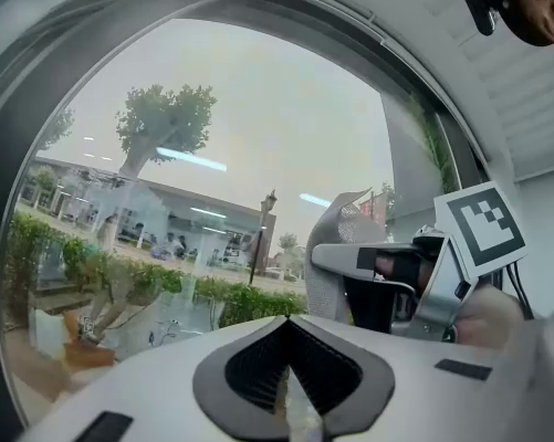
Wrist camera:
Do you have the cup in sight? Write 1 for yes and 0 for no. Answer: 0
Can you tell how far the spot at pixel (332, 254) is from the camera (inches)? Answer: ~5.9 inches.
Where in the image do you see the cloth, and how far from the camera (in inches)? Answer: (338, 228), 6.9 inches
